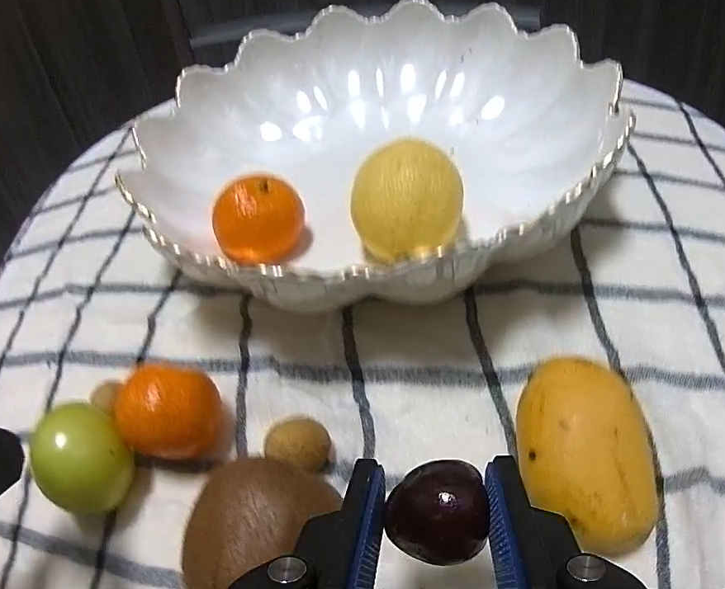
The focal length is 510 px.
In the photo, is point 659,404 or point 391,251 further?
point 391,251

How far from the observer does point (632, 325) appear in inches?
8.62

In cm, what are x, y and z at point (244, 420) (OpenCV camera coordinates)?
(-5.3, 5.5, 21.9)

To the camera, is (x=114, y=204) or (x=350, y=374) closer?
(x=350, y=374)

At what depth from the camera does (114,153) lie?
41.2 cm

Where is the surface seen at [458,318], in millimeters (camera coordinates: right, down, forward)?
(45, 11, 238)

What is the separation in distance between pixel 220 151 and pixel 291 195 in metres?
0.108

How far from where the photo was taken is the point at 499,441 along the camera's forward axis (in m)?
0.195

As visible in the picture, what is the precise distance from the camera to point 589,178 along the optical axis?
18.2 centimetres

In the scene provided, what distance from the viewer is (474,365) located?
0.220m

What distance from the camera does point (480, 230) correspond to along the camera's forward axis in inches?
10.31

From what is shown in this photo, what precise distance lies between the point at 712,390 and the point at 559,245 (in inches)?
4.41

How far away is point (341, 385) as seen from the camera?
224mm

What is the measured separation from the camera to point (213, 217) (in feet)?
0.843

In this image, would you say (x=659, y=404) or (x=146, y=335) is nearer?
(x=659, y=404)

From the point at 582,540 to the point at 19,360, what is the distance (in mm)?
318

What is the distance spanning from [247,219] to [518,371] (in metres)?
0.147

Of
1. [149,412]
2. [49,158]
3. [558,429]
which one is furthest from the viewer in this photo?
[49,158]

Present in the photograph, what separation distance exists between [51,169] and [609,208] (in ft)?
3.632

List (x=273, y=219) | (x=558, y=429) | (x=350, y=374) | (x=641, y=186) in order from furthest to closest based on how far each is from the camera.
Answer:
(x=641, y=186), (x=273, y=219), (x=350, y=374), (x=558, y=429)

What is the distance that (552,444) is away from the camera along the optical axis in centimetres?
15.9

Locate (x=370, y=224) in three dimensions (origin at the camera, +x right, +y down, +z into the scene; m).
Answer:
(0.003, -0.031, 0.229)

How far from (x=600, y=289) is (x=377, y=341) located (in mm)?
114
